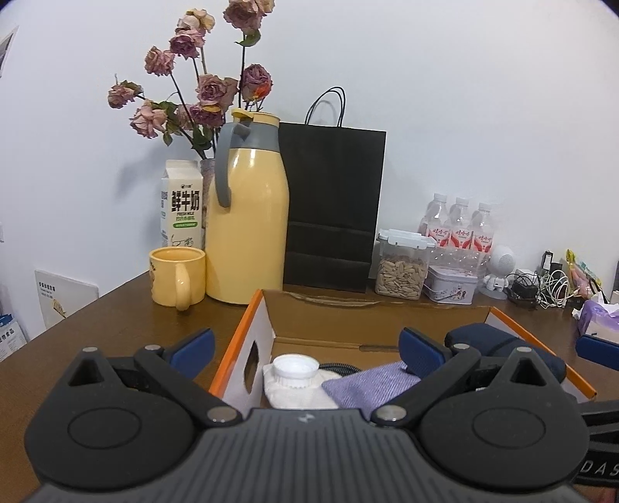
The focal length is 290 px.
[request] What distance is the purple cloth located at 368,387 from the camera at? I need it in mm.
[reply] 215 mm
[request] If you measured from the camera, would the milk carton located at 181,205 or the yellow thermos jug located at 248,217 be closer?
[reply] the yellow thermos jug
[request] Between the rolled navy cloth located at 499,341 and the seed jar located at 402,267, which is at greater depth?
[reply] the seed jar
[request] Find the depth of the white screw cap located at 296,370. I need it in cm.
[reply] 24.1 cm
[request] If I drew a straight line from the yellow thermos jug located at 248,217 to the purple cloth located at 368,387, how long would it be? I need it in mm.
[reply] 311 mm
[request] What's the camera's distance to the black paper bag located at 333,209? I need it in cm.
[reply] 56.6 cm
